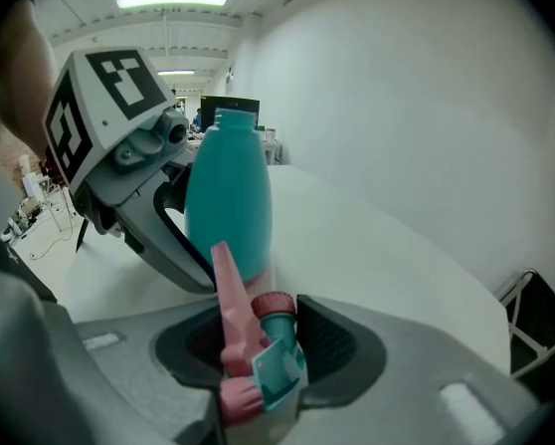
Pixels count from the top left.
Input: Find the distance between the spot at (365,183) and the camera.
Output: about 97.3 centimetres
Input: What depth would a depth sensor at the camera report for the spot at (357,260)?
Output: about 19.1 centimetres
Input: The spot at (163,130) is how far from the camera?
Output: about 8.4 centimetres
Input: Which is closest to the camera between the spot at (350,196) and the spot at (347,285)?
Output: the spot at (347,285)
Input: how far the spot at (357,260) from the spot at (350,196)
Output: about 25.4 centimetres
